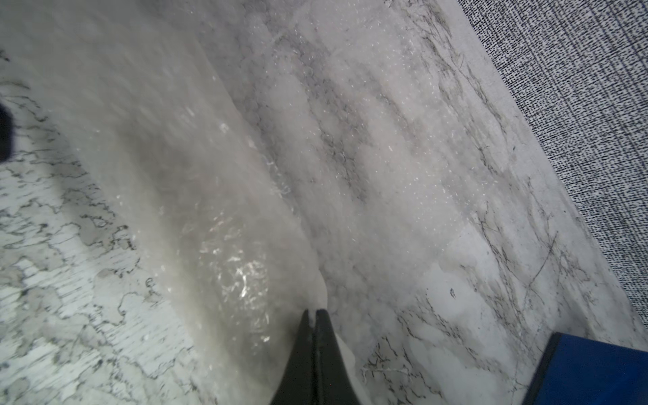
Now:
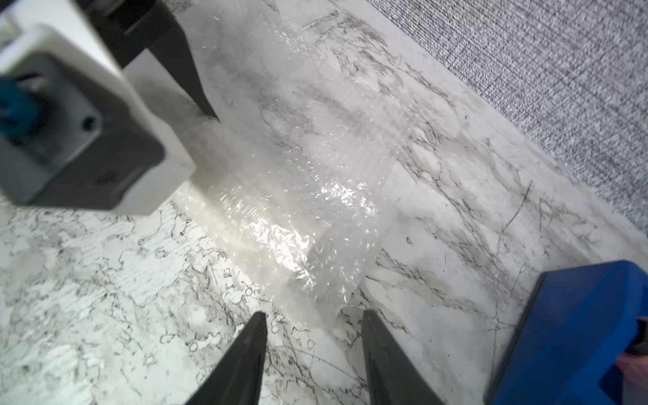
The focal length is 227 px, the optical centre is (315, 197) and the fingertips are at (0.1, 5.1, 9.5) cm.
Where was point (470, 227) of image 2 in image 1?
[505, 280]
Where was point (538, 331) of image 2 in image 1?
[554, 397]
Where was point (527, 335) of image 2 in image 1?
[544, 400]
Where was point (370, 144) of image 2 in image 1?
[426, 169]
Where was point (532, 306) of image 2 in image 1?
[546, 370]
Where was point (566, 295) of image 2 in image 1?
[576, 368]
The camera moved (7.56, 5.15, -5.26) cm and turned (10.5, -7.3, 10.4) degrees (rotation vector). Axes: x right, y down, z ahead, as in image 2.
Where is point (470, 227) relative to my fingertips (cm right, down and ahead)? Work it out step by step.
Same point in image 1: (505, 280)
Lens distortion: small
With the camera's turn undone = (505, 280) rotated by (-10.5, 7.3, -10.4) degrees = (600, 298)
Shift in x = 600 - 470 = 130 px
Pixels from centre = 600 - 315 = 285 px
Depth = (focal length * move right - pixels from centre * move ahead) / shift = (227 * 7.56 - 285 * (-5.26)) / 130 = (1716.12 - (-1499.1)) / 130 = 3215.22 / 130 = 24.7 cm
Right of the camera ~ 16.9 cm
Down from the camera ~ 3.1 cm
From the fingertips = (right, down, depth) - fingertips = (16.9, 3.1, 24.7) - (0.1, 5.1, 9.5) = (16.8, -2.0, 15.2) cm
Is that point where the fingertips would close? no
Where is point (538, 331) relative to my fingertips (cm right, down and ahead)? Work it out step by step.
Same point in image 1: (554, 397)
Lens distortion: small
With the camera's turn undone = (554, 397) rotated by (-10.5, 7.3, -10.4) degrees = (748, 467)
Shift in x = 748 - 538 = 210 px
Pixels from centre = 748 - 315 = 433 px
Depth = (focal length * move right - pixels from centre * move ahead) / shift = (227 * 7.56 - 433 * (-5.26)) / 210 = (1716.12 - (-2277.58)) / 210 = 3993.7 / 210 = 19.0 cm
Right of the camera ~ 18.8 cm
Down from the camera ~ 10.5 cm
From the fingertips = (right, down, depth) - fingertips = (18.8, 10.5, 19.0) - (0.1, 5.1, 9.5) = (18.7, 5.4, 9.5) cm
Is that point where the fingertips would close? no
